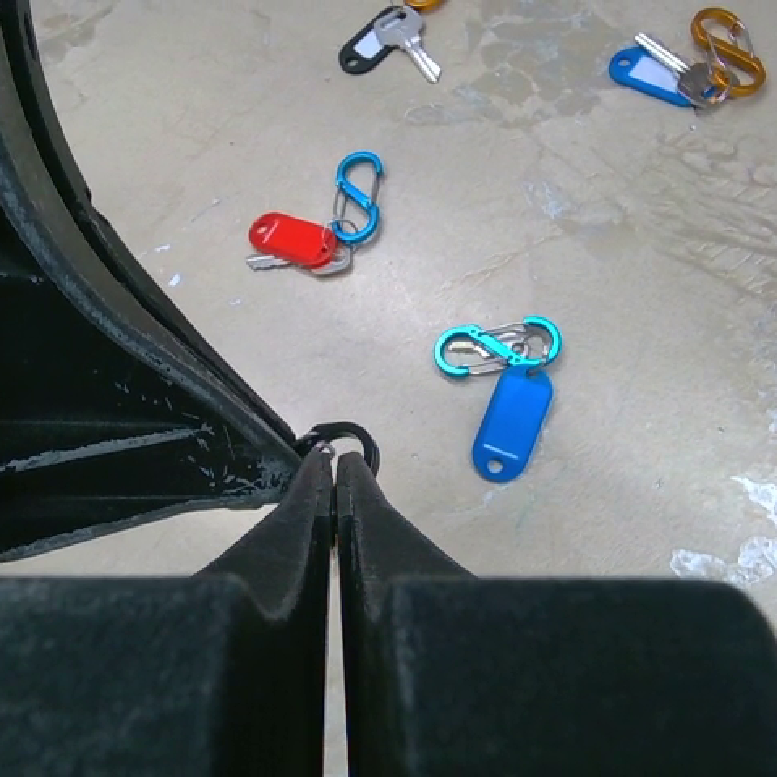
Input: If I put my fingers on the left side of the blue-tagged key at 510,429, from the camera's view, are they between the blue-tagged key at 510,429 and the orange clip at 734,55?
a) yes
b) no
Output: b
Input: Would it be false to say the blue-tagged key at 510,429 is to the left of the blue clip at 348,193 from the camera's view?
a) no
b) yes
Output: b
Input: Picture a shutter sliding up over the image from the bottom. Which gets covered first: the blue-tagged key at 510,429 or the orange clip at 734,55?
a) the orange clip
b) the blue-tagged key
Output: b
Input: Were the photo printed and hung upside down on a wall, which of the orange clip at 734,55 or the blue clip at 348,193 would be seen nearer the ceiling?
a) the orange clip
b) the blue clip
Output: b
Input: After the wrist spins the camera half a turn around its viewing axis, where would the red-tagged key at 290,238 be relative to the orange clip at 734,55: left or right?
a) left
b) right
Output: b
